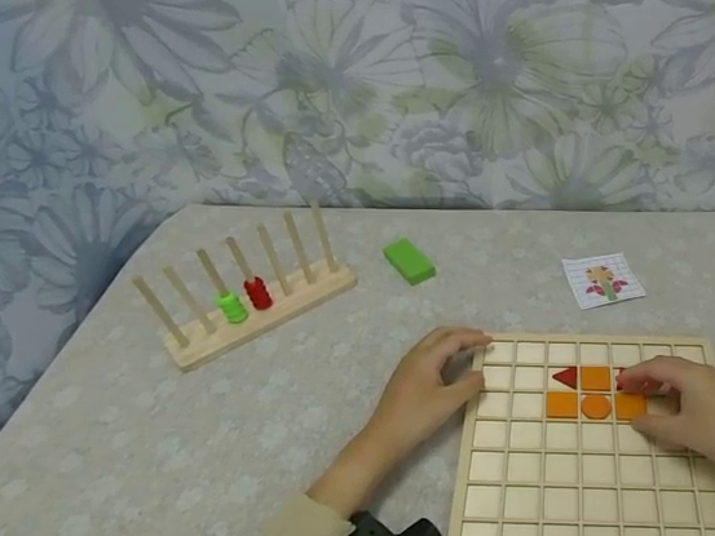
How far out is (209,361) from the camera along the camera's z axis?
2.097 feet

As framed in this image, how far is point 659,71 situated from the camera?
538 mm

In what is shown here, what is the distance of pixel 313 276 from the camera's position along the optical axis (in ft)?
2.216

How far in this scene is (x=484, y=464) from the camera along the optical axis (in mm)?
499

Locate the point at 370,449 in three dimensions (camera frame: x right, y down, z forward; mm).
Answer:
(12, 148, 487)

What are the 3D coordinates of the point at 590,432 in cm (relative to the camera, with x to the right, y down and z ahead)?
(18.6, 15.3, 49.5)

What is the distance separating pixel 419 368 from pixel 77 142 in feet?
1.423

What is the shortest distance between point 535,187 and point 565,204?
0.043 meters

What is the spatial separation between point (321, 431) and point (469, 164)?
351 millimetres

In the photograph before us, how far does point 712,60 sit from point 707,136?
9.6 cm

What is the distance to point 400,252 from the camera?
0.673m

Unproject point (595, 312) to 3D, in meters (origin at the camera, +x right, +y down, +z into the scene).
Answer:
(0.228, 0.053, 0.584)

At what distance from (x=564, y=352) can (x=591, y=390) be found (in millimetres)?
51

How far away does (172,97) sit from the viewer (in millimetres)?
695

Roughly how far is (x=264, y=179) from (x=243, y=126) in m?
0.087

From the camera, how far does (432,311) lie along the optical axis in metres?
0.625

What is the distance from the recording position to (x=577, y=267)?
0.625 metres

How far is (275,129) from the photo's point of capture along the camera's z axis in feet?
2.292
